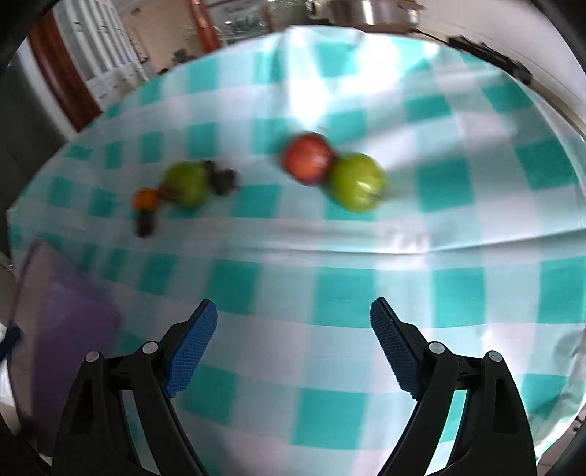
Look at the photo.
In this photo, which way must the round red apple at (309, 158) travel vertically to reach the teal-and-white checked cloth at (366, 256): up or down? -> down
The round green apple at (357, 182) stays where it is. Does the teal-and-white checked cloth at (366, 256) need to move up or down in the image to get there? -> up
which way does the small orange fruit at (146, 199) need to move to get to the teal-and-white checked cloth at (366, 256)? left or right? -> right
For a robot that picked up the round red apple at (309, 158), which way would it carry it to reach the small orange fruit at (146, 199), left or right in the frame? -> left
